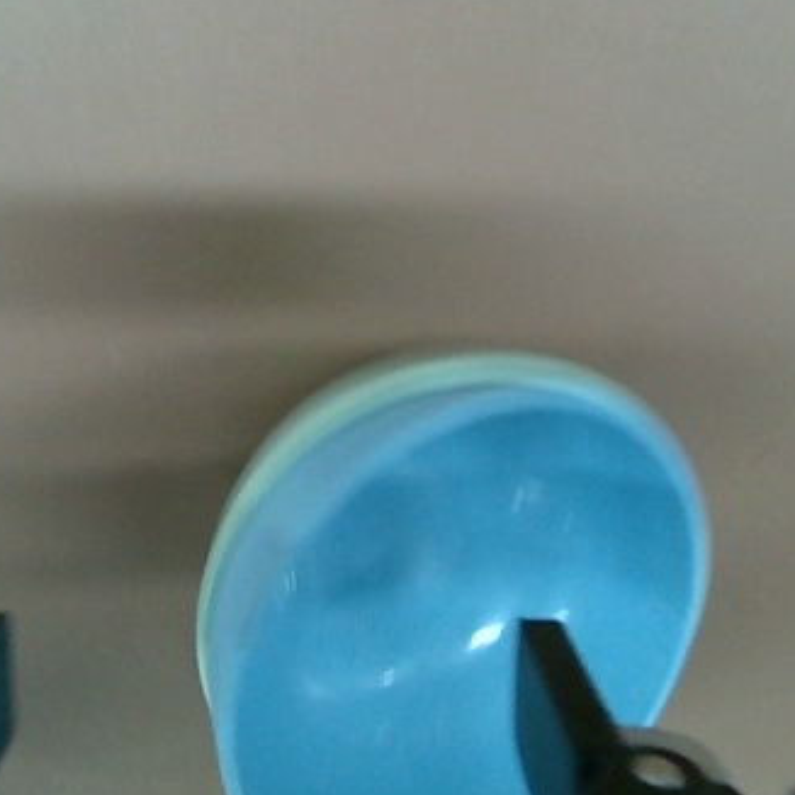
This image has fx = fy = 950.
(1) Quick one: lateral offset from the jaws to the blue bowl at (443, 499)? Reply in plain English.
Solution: For the fingers to line up with the blue bowl at (443, 499), the hand should shift 40 mm to the right.
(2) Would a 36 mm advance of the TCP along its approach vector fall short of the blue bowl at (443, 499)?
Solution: Yes
